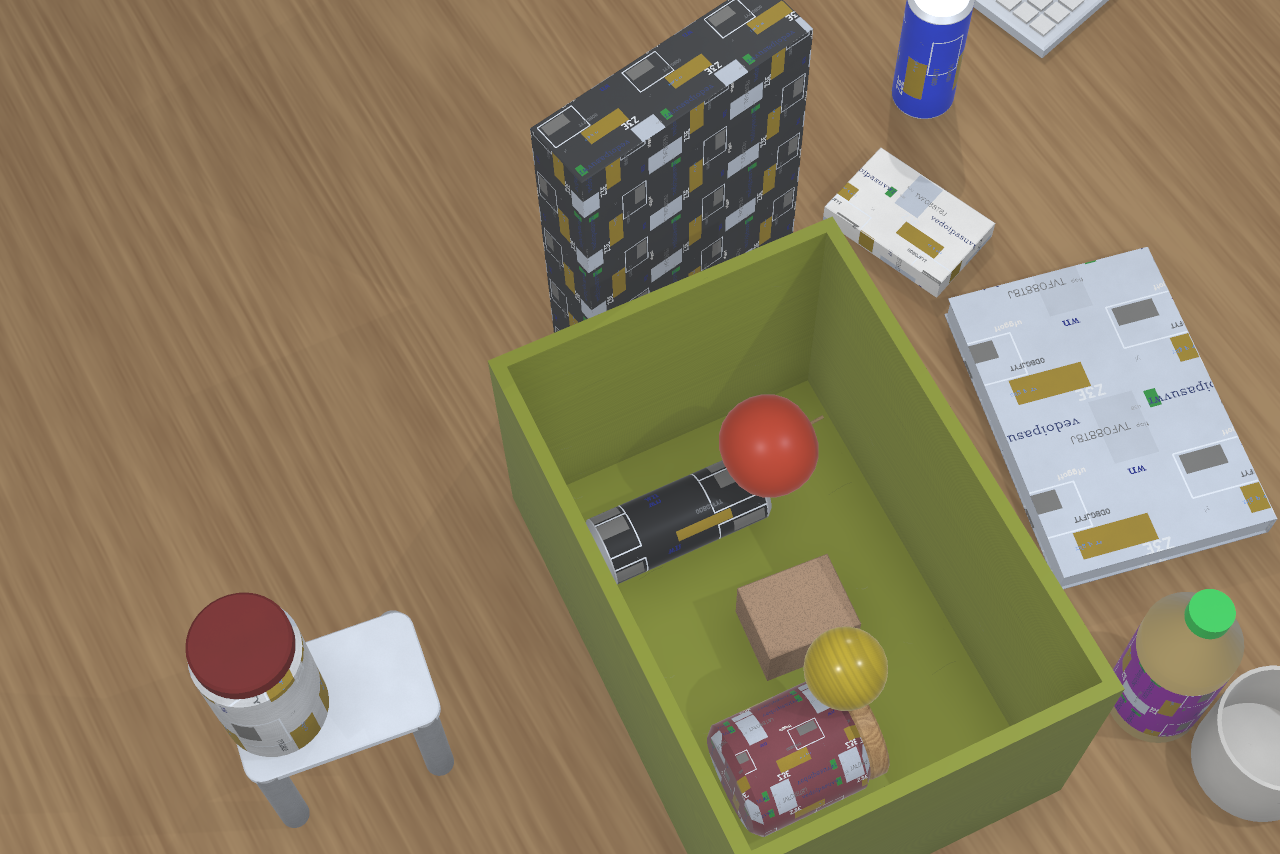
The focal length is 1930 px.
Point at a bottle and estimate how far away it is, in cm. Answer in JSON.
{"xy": [1177, 664], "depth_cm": 127.3}
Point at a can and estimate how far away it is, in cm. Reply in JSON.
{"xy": [674, 521], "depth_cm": 141.3}
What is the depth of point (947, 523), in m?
1.34
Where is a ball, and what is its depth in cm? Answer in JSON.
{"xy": [845, 668], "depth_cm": 127.4}
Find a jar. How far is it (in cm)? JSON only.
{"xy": [257, 674], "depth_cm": 116.7}
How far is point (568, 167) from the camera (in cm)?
127.3
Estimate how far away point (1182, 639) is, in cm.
126.5
